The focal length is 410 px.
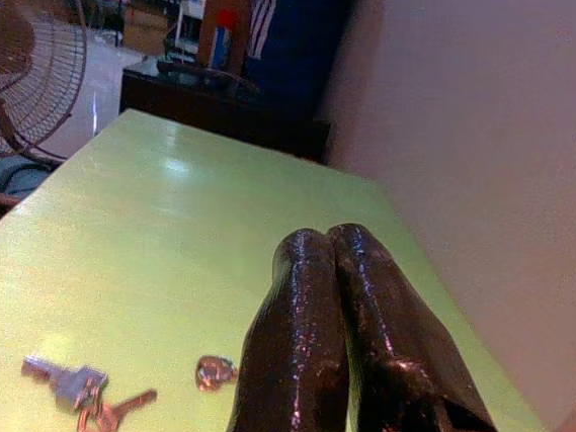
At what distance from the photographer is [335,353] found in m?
0.061

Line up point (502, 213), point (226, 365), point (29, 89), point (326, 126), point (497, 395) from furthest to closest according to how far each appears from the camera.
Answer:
point (326, 126) → point (29, 89) → point (502, 213) → point (497, 395) → point (226, 365)

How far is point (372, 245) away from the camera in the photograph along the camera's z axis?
8.4 cm

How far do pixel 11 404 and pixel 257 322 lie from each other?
222mm

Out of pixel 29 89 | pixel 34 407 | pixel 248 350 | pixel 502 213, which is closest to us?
pixel 248 350

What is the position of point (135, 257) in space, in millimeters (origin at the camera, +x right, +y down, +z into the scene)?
(-137, 37, 364)

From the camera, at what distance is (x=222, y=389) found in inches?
10.59

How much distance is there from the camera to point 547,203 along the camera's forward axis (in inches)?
15.20

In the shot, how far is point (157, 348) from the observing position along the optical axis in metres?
0.283

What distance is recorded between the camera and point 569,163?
14.71 inches

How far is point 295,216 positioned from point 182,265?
21.1 centimetres

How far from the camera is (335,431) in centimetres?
6.2

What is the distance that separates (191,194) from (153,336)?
24.4cm

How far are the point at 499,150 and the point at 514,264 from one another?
0.473ft

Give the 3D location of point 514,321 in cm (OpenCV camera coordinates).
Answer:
(21.9, 10.2, 38.5)

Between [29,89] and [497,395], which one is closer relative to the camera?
[497,395]

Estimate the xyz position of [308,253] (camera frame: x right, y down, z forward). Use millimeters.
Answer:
(4, 7, 79)

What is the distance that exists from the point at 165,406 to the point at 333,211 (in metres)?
0.410

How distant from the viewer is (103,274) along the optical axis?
13.06 inches

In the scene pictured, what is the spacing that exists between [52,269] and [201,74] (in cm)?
95.0

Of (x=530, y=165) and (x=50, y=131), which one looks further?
(x=50, y=131)

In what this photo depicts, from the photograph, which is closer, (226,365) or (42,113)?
(226,365)

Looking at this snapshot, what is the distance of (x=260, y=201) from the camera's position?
55.6 cm
